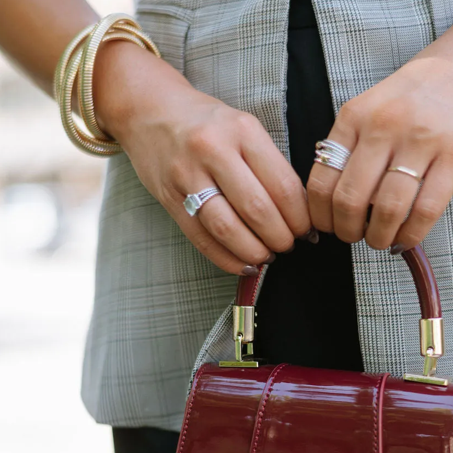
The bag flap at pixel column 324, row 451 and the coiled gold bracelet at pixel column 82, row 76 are 11 inches apart.
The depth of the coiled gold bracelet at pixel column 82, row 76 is 30 inches.
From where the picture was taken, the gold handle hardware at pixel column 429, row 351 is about 28 inches away.
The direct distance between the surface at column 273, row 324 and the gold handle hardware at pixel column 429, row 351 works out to 4 inches.
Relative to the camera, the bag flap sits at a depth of 28 inches.
